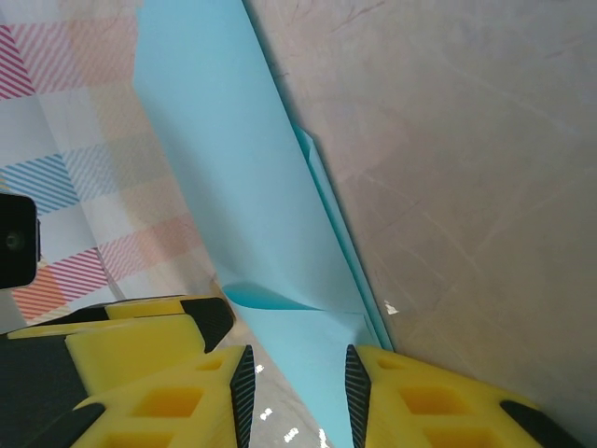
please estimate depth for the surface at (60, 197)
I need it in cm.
57.1 centimeters
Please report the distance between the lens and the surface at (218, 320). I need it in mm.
172 millimeters
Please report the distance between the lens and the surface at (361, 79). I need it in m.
0.065 meters
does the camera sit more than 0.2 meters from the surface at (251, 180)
no
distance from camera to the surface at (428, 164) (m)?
0.061 meters
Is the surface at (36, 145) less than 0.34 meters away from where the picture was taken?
no
